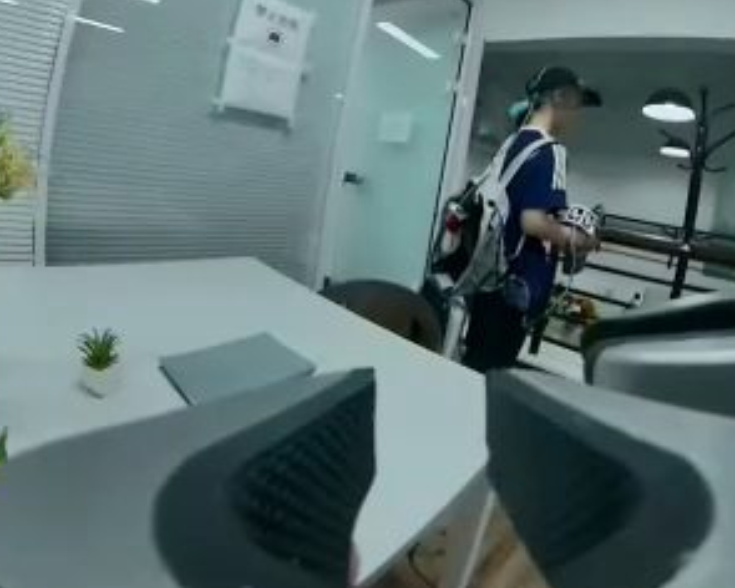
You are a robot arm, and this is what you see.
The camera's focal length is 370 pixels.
Prompt: nearer the camera? pixel (409, 404) or the person near (526, 210)
Response: Pixel (409, 404)

Prompt: Say whether pixel (649, 143) sits closer to the lens than pixel (407, 41) does.
Response: No

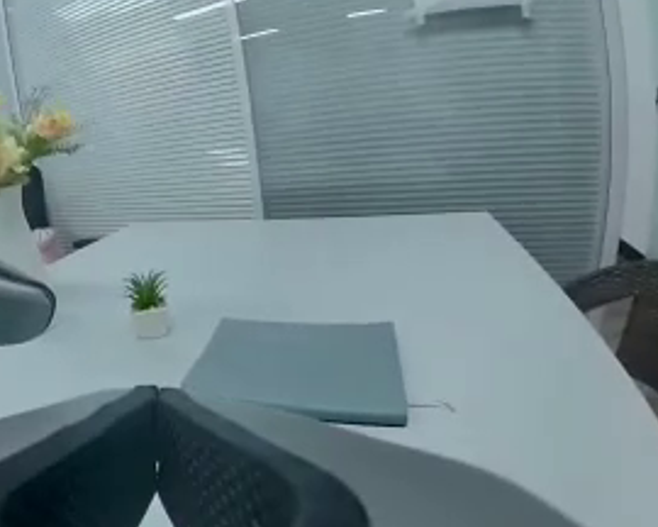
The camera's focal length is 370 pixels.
Prompt: nearer the camera? pixel (456, 42) or pixel (415, 384)
Response: Pixel (415, 384)

Prompt: Say whether pixel (230, 367) sits closer to the lens than pixel (120, 108) does.
Response: Yes

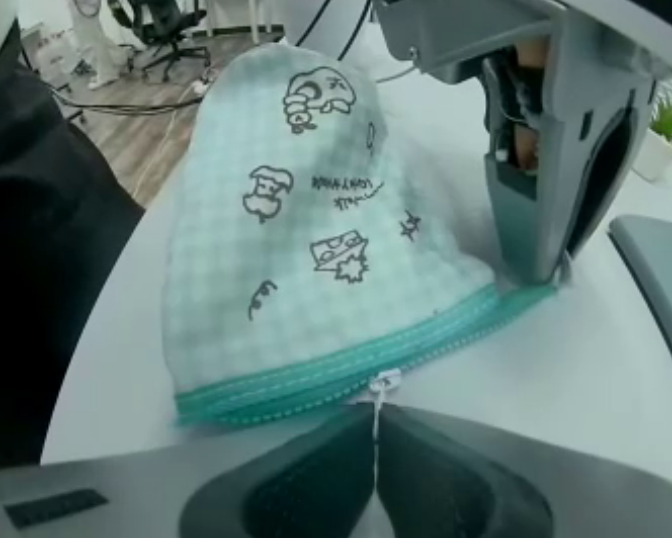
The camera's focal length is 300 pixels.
Prompt: nearer the camera? pixel (215, 53) or pixel (193, 445)
Response: Pixel (193, 445)

Prompt: Say whether pixel (326, 324) sits closer to the lens than pixel (424, 102) does.
Response: Yes

